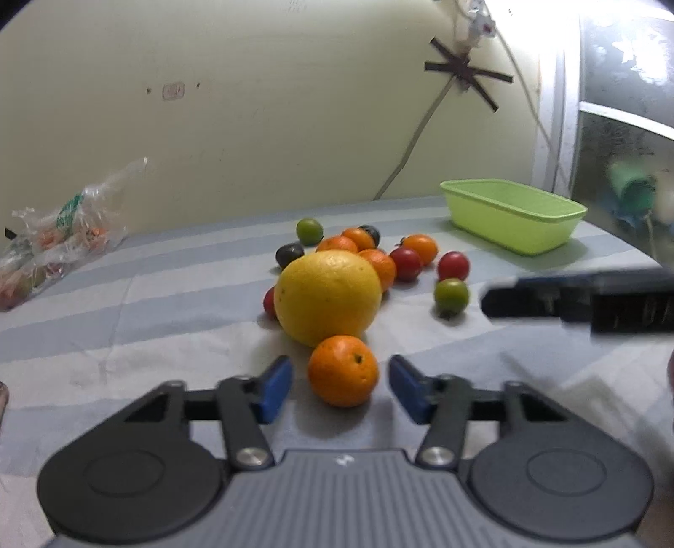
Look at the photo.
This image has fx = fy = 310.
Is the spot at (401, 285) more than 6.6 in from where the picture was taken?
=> yes
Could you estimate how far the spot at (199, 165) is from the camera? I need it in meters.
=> 0.409 m
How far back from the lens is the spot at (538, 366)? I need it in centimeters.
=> 17.7 cm
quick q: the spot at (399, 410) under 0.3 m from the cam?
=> yes
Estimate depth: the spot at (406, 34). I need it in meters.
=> 0.395 m
